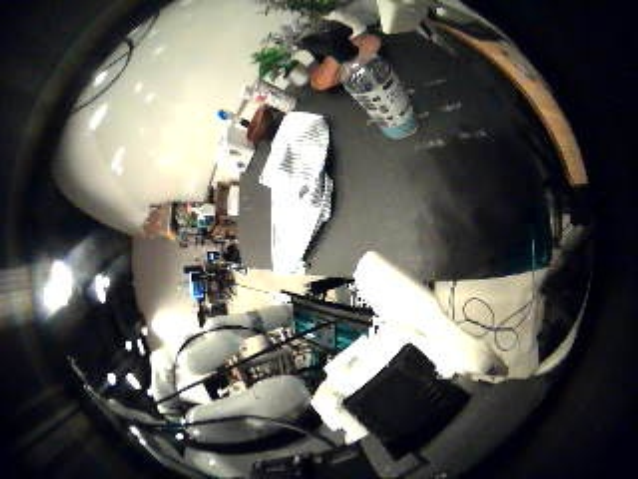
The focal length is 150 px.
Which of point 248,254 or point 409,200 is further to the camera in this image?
point 248,254

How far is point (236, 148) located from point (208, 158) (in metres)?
0.806

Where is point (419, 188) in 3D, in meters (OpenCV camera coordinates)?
(0.165, -0.076, 0.206)

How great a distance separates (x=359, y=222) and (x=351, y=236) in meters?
0.033

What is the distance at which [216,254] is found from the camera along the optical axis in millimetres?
4255

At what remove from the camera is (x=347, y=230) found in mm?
308

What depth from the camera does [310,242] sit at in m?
0.391

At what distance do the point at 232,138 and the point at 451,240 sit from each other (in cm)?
98.3

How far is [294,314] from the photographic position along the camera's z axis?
0.545m

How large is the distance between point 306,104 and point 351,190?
0.414 metres

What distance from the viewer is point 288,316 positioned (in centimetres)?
54.5

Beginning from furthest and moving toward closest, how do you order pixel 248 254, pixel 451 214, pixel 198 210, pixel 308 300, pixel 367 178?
1. pixel 198 210
2. pixel 248 254
3. pixel 308 300
4. pixel 367 178
5. pixel 451 214

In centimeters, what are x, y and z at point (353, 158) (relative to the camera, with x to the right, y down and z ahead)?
(8.1, -16.6, 29.9)

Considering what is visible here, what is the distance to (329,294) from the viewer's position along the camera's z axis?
4.173 feet

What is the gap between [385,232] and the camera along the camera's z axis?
249mm

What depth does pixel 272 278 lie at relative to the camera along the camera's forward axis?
2.189m

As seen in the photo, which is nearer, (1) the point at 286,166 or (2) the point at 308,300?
(1) the point at 286,166

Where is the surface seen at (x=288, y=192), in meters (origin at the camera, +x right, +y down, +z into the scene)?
(-0.086, -0.131, 0.444)

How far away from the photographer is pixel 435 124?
17.2 cm

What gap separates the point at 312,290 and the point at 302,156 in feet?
1.501

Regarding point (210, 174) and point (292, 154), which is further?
point (210, 174)

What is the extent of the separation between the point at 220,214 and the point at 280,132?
123.2cm

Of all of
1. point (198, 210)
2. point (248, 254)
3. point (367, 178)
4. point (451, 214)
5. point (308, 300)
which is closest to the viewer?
point (451, 214)
